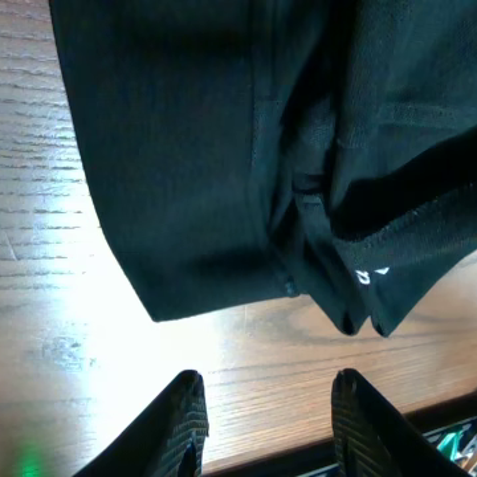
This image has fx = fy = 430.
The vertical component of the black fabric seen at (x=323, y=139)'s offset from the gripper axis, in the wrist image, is 3 centimetres up.
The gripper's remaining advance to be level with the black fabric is 10 centimetres.
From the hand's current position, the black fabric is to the right.
